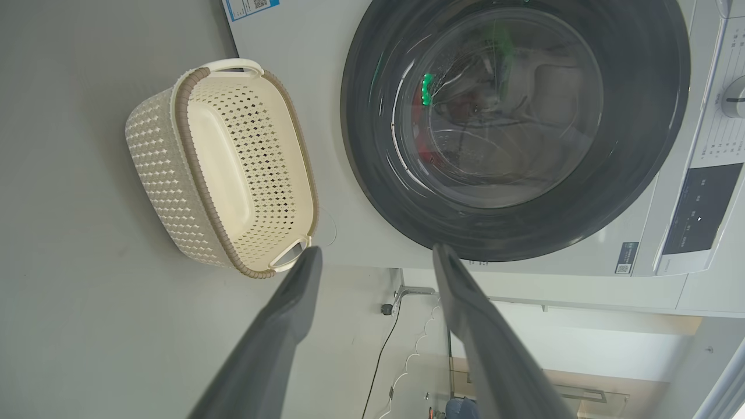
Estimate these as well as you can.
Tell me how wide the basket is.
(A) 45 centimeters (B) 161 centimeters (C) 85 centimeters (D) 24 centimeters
D
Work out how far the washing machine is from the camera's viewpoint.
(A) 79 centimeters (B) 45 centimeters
B
